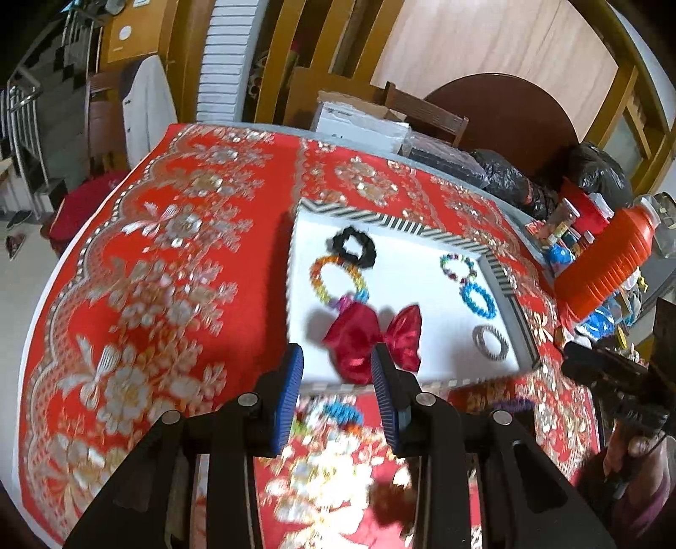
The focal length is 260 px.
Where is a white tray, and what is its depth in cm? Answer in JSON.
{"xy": [407, 275], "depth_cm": 33.0}
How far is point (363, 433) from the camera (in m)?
0.20
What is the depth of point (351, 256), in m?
0.31
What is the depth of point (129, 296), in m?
0.20
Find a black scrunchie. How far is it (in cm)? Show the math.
Location: (367, 260)
Endpoints: (334, 236), (375, 257)
Size in the image = sqrt((375 - 334)^2 + (257 - 236)^2) = 46 px
Physical size: about 5.8 cm
Depth = focal length * physical size / size in the image = 260 * 5.8 / 46 = 32.8 cm
